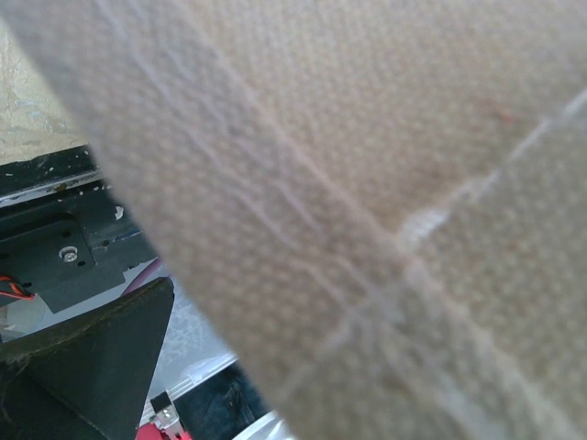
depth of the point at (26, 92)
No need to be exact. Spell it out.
eight inches
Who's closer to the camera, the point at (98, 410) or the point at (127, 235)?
the point at (98, 410)
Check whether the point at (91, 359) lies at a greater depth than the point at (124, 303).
no
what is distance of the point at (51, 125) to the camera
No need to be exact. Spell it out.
nine inches
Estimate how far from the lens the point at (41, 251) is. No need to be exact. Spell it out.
eleven inches
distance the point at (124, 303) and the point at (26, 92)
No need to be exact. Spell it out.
seven inches
